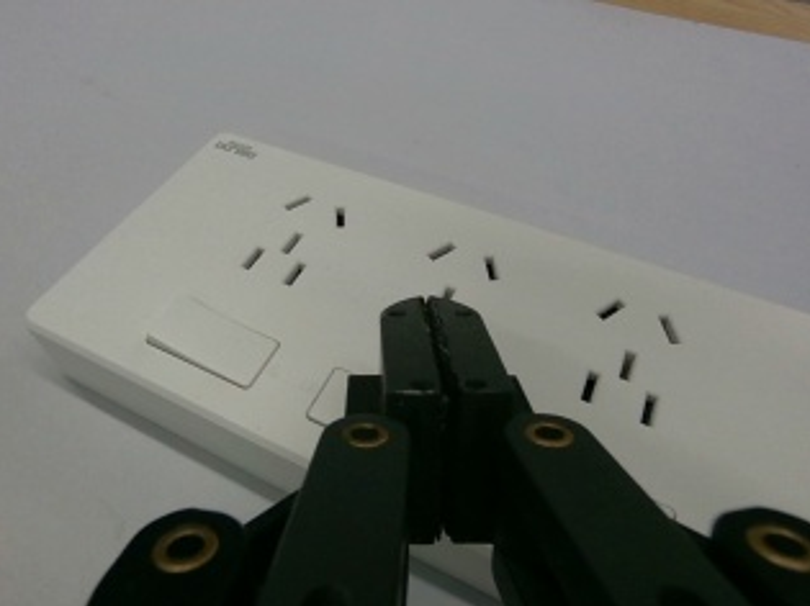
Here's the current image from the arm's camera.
Prompt: The gripper's maximum opening is 2.6 centimeters. Is the flat rocker switch narrow enough to go between the fingers?
Response: yep

Prompt: Identify the direction, left or right, in which the strip must move to be horizontally centred in the picture.
Response: right

Prompt: left or right: which way must the flat rocker switch shift to be centred horizontally in the frame?
Response: right

